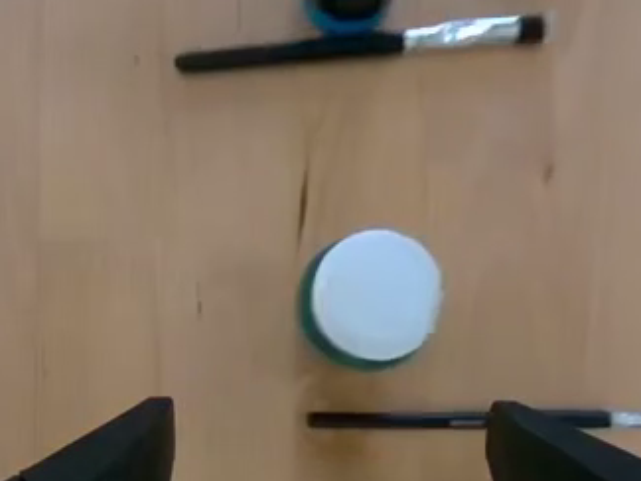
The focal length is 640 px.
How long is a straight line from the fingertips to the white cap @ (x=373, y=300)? 32 mm.
